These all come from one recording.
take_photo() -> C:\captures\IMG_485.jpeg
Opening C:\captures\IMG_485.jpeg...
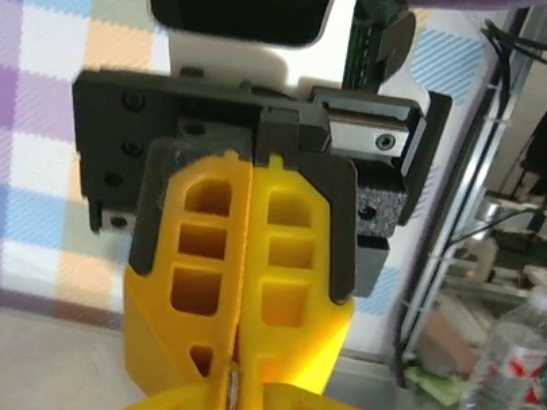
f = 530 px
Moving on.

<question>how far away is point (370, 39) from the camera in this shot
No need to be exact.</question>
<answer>~10 inches</answer>
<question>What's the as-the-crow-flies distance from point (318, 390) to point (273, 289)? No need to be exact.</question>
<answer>~1 inch</answer>
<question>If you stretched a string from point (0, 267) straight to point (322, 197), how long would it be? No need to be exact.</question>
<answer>~32 inches</answer>
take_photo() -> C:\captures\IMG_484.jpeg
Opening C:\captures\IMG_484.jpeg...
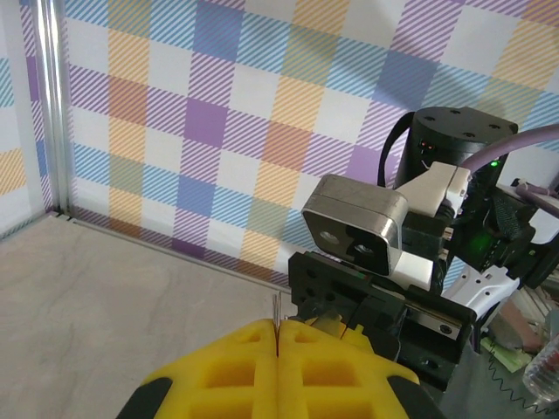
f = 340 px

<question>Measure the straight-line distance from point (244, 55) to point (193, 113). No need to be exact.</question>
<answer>~6 inches</answer>
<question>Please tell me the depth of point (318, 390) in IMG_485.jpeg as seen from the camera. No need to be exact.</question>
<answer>~4 inches</answer>
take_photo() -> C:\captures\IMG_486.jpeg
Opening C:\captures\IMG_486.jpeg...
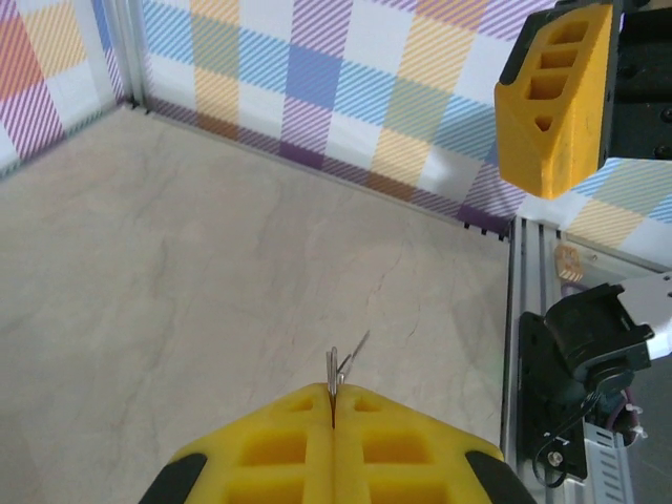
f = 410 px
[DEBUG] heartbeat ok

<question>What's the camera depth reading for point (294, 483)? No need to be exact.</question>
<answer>~2 inches</answer>
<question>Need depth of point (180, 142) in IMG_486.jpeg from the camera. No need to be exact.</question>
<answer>~27 inches</answer>
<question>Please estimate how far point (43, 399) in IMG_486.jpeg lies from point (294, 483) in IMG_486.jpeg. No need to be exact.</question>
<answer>~17 inches</answer>
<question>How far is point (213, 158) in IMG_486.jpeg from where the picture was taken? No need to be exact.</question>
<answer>~27 inches</answer>
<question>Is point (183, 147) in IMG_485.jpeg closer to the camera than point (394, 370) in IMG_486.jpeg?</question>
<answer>Yep</answer>
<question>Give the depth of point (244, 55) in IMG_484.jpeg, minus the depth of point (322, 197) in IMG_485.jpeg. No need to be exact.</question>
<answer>20 inches</answer>
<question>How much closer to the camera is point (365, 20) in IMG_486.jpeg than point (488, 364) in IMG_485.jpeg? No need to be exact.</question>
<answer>7 inches</answer>
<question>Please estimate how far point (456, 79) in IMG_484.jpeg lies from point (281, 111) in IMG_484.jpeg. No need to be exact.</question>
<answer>~12 inches</answer>
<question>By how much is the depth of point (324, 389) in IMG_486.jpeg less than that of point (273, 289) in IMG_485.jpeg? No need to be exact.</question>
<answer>1 inch</answer>
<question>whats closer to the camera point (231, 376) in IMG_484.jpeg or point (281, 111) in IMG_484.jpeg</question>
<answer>Point (231, 376) in IMG_484.jpeg</answer>
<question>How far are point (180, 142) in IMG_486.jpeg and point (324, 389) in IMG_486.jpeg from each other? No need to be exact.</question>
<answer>~27 inches</answer>
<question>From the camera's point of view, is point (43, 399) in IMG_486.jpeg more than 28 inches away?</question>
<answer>Nope</answer>
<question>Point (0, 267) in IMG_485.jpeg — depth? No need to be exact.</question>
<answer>~32 inches</answer>
